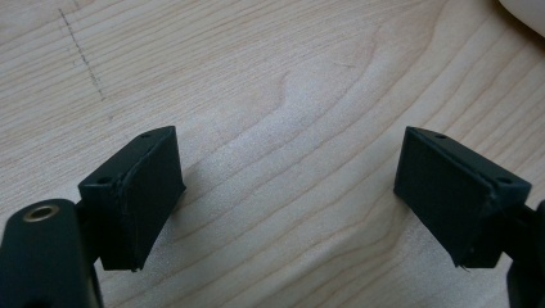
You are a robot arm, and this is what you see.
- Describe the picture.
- Two black gripper fingers are held apart over a pale wood-grain surface, with part of a white rounded object at the top right corner.
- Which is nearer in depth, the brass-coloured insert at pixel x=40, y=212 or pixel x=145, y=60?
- the brass-coloured insert at pixel x=40, y=212
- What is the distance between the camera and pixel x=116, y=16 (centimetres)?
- roughly 13.5 centimeters
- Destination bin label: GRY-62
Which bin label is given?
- The destination bin label is GRY-62.
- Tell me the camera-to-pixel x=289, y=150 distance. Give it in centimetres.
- roughly 10.9 centimeters
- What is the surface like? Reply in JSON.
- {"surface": "tabletop", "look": "pale wood grain"}
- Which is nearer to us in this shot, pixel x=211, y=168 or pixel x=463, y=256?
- pixel x=463, y=256
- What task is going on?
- No clear task is visible, as the gripper is open and holding nothing.
